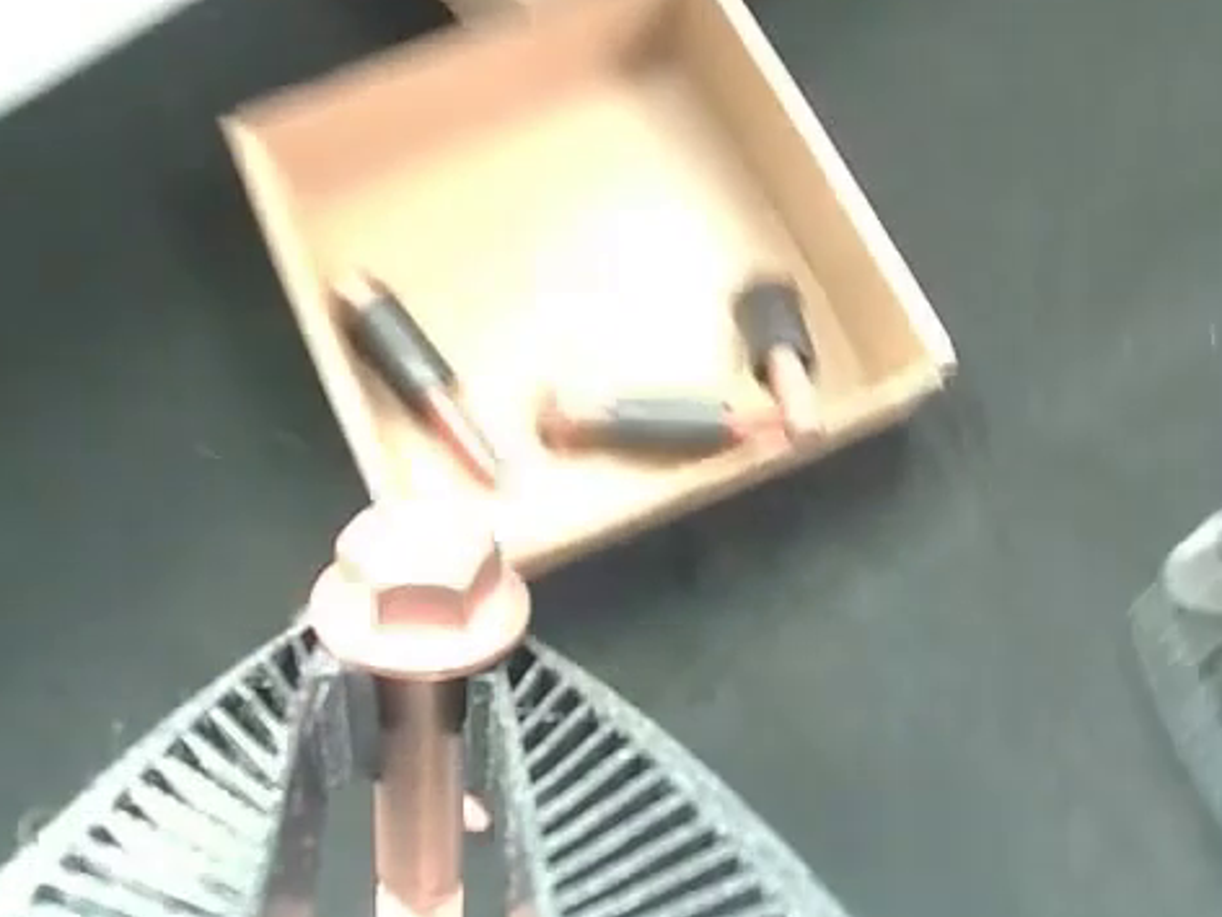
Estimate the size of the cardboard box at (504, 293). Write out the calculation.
True span ≈ 16.4 cm
Edge pixels: (319, 368), (840, 158)
Span in pixels = √((840 - 319)² + (368 - 158)²) = 562 px
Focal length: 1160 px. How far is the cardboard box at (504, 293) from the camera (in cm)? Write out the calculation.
Distance from the camera = focal length × true span / span in pixels = 1160 × 16.4 / 562 = 33.9 cm
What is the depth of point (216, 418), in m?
0.36
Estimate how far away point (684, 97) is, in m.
0.38
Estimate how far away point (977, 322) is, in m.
0.35
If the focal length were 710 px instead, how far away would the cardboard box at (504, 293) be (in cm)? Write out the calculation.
Distance from the camera = focal length × true span / span in pixels = 710 × 16.4 / 562 = 20.7 cm
